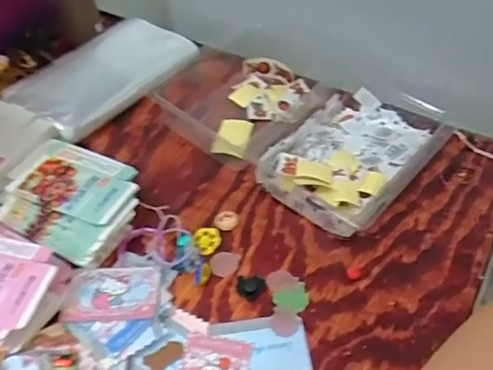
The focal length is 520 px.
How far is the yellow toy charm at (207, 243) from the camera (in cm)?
55.2
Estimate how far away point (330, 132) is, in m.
0.588
